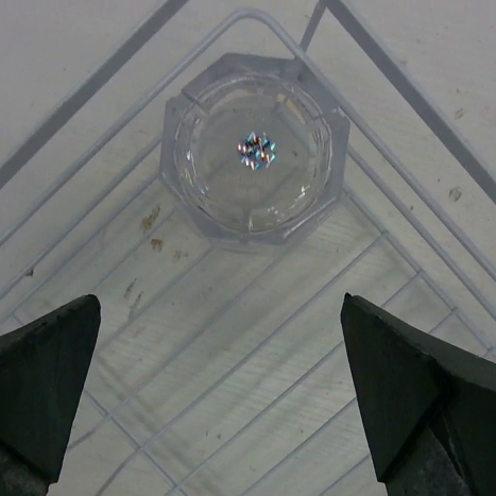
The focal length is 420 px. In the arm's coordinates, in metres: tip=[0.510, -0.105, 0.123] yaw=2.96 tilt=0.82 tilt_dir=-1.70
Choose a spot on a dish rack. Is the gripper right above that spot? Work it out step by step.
Dish rack: at (219, 404)
Going straight down, the gripper lands at: (231, 293)
Error right in the picture ~ -0.007 m
Error up in the picture ~ -0.070 m
Picture right, in the arm's axes = (cos(yaw), sin(yaw)) = (cos(2.96), sin(2.96)) = (-0.984, 0.181)
Picture up, in the arm's axes = (-sin(yaw), cos(yaw)) = (-0.181, -0.984)
Move = error right * picture right + error up * picture up = -0.007 * (-0.984, 0.181) + (-0.070) * (-0.181, -0.984) = (0.020, 0.068) m
Target = tip + move = (0.510, -0.105) + (0.020, 0.068) = (0.530, -0.037) m
Distance to move = sqrt(0.020**2 + 0.068**2) = 0.071 m
Lined up (within 0.02 m)? 0.071 >= 0.02, so no
